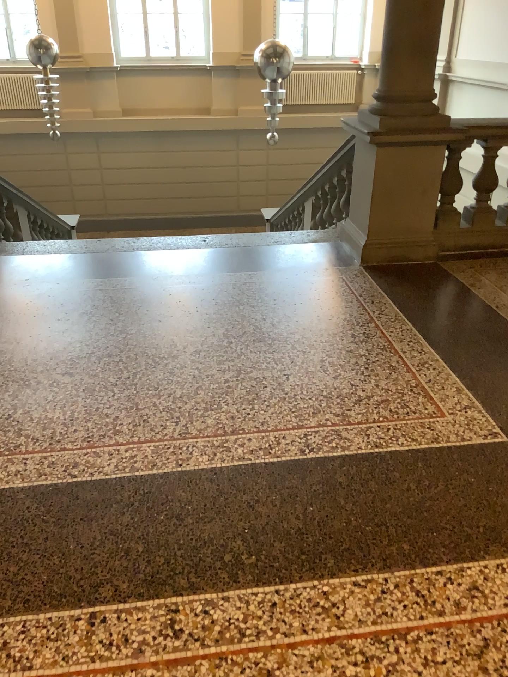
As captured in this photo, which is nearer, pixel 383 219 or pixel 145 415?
pixel 145 415

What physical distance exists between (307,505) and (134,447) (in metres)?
0.73

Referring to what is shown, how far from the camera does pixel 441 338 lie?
3.03m

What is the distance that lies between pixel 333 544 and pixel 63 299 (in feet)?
7.86

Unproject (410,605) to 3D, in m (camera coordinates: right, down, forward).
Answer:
(0.45, 0.79, 1.61)

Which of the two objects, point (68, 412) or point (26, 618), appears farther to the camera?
point (68, 412)

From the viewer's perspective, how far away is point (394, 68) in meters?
3.58

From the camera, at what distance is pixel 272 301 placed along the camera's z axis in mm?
3453

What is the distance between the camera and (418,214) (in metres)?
3.96

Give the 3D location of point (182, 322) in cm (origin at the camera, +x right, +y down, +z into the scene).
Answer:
(-40, -5, 320)

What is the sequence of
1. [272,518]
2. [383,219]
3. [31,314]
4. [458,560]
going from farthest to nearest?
[383,219] → [31,314] → [272,518] → [458,560]

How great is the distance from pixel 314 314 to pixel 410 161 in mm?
1335

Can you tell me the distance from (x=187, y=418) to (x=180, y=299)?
1.25 meters

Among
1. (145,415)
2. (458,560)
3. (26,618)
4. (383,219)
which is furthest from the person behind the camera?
(383,219)

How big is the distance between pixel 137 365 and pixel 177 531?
3.62ft

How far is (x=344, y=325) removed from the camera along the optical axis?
3.17 metres

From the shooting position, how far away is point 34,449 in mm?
2211

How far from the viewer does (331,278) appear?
12.4ft

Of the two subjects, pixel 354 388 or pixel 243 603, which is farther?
pixel 354 388

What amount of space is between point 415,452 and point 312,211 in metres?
3.01

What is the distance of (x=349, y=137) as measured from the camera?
405cm

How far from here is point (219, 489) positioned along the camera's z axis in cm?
202

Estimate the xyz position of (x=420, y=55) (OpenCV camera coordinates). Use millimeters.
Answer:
(1062, -1745, 3557)
